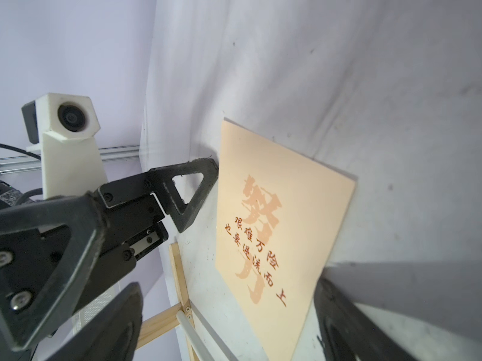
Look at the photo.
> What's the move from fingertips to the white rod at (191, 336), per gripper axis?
Left by 5.0 centimetres; down by 21.9 centimetres; forward by 9.4 centimetres
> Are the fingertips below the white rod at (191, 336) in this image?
No
